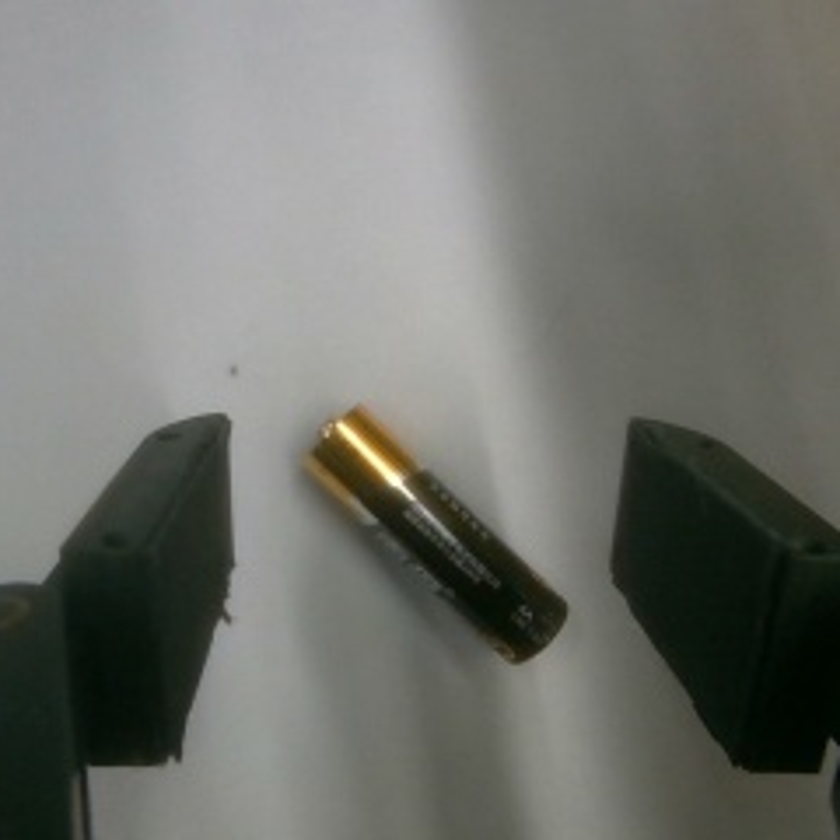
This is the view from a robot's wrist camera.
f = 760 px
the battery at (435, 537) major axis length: 0.05 m.
